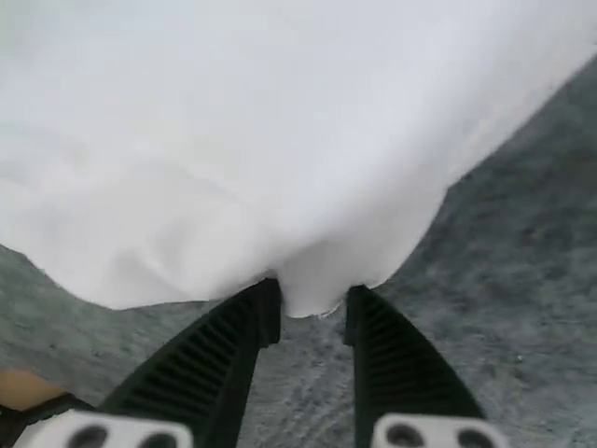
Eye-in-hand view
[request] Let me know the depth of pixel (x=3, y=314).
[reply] around 6.3 inches
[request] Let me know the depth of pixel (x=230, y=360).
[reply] around 3.8 inches
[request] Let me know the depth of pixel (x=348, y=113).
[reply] around 3.6 inches
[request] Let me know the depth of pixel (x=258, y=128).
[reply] around 3.8 inches
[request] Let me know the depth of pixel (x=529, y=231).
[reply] around 3.9 inches
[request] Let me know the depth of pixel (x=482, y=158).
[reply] around 3.6 inches
